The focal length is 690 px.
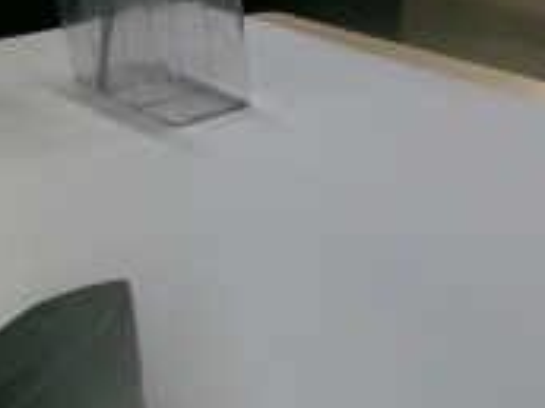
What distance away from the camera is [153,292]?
280 millimetres

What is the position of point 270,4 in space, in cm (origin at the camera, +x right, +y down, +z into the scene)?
(0.4, -32.8, 118.6)

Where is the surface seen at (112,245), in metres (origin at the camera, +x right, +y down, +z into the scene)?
(-0.067, 0.018, 0.316)

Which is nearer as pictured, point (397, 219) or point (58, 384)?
point (58, 384)

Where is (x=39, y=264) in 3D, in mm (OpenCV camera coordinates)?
(-94, 26, 306)

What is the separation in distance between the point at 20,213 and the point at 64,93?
168 millimetres

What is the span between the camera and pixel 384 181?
1.156ft

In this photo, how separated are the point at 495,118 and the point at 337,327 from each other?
0.749 feet

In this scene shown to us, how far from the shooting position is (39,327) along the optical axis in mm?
74

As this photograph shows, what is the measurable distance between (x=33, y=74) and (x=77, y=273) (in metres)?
0.280

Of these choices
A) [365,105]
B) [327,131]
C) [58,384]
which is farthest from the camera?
[365,105]

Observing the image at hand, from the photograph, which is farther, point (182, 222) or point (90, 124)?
point (90, 124)

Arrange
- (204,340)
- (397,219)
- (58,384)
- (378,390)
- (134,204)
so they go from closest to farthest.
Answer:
1. (58,384)
2. (378,390)
3. (204,340)
4. (397,219)
5. (134,204)

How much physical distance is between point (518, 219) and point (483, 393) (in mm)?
121

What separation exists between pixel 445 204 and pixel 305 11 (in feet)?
3.213

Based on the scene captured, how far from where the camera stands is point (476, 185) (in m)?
0.343

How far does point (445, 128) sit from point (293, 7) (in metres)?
0.865

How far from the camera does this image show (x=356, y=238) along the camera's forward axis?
30.4 centimetres

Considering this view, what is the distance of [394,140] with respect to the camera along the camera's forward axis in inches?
15.67

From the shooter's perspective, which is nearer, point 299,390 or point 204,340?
point 299,390

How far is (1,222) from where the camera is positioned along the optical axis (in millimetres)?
340

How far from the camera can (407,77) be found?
1.637 ft

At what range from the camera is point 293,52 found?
0.560 meters
